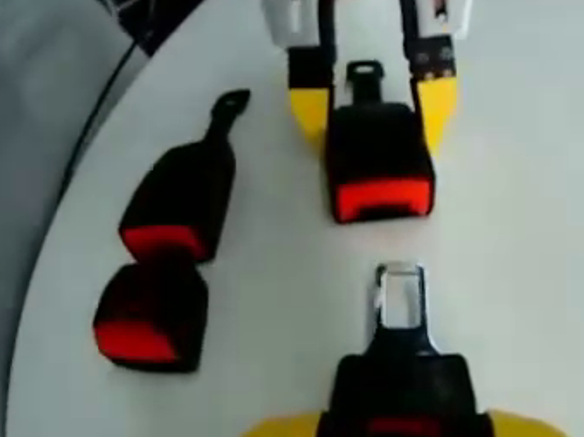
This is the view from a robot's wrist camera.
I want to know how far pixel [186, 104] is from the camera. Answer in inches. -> 11.6in, roughly.
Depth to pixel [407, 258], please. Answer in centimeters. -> Maybe 16.0cm.
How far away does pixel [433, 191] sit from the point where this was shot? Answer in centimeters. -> Around 16.0cm.
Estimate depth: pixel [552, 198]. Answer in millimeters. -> Roughly 162mm from the viewpoint.
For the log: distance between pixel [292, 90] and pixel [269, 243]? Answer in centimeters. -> 7.8cm or so.
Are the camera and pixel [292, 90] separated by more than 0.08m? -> Yes.
